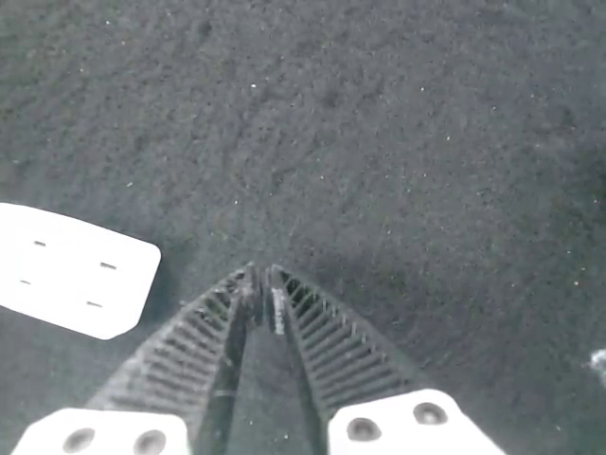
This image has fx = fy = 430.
I want to know how far the outlet socket seen at column 71, row 270 is from pixel column 373, row 81. Answer in mm. Tell me briefly.
Around 115 millimeters, point to point.
I'd like the distance from the camera to pixel column 600, row 233. Answer in mm. Tell me briefly.
Maybe 148 millimeters.
What's the z-distance of pixel column 463, row 376 from the camera, in mm? Tell me briefly.
Around 144 millimeters.
Between pixel column 600, row 233 and pixel column 487, row 233, how far is it, in mm? Tell me briefly.
I'd say 39 millimeters.
